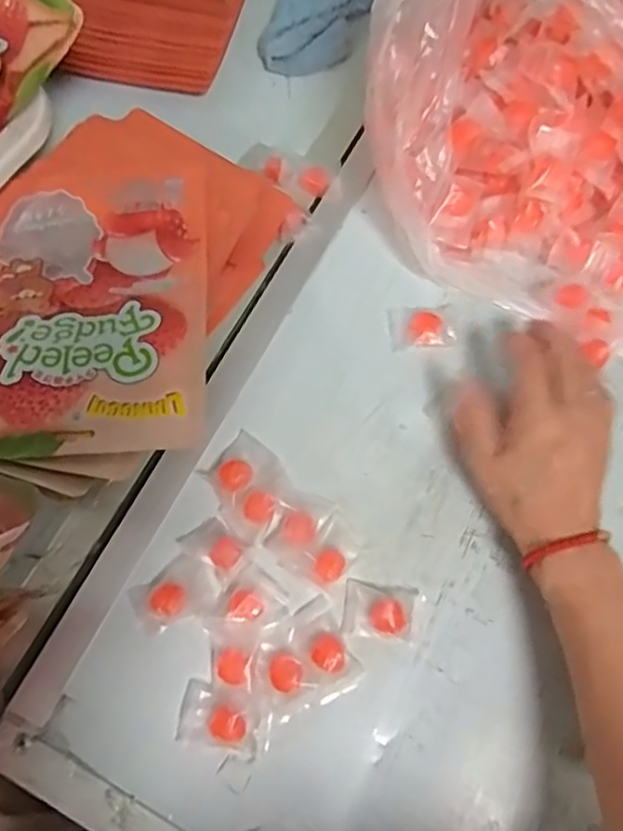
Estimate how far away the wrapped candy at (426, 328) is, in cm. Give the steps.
Endpoints: (389, 329), (453, 327)
True size ~ 4.6 cm
Apparent size = sqrt((453 - 389)**2 + (329 - 327)**2) = 64 px
Focal length ~ 620 px
Depth = focal length * true size / apparent size = 620 * 4.6 / 64 = 44.6 cm
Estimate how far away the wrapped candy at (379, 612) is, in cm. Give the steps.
Endpoints: (343, 605), (412, 616)
True size ~ 4.3 cm
Apparent size = sqrt((412 - 343)**2 + (616 - 605)**2) = 70 px
Depth = focal length * true size / apparent size = 620 * 4.3 / 70 = 38.1 cm
